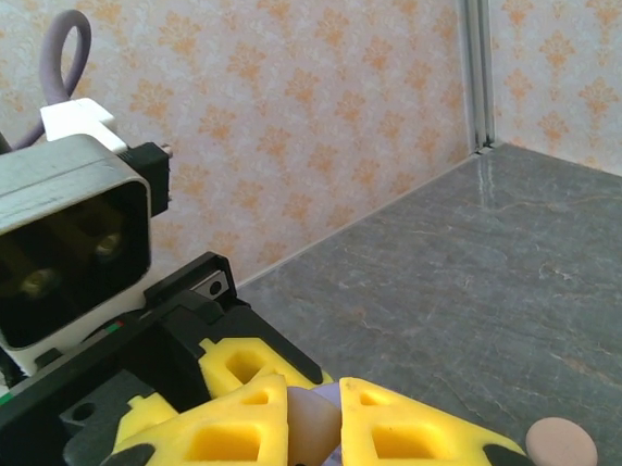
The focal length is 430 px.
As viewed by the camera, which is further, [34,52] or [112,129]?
[34,52]

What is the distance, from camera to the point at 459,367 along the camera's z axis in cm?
43.1

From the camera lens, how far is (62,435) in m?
0.125

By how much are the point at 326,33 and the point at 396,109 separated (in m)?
0.185

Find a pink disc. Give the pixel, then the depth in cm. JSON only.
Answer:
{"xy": [560, 450], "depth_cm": 32.5}

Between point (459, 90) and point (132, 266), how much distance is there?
798 mm

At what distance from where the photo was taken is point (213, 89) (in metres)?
0.604

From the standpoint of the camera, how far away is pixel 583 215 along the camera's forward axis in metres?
0.561

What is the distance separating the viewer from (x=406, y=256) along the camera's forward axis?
0.598 m

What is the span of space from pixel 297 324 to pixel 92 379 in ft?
1.419

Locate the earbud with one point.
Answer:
(324, 427)

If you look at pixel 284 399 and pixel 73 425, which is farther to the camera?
pixel 73 425

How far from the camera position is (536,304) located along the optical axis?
466mm

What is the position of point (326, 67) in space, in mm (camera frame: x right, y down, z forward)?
(25, -257, 663)

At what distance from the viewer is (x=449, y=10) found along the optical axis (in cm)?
71.5

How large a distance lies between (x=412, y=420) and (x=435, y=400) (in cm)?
37.9

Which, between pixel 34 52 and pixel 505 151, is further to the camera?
pixel 505 151

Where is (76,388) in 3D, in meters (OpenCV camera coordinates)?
(-0.070, 0.046, 0.126)

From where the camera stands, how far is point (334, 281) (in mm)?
598
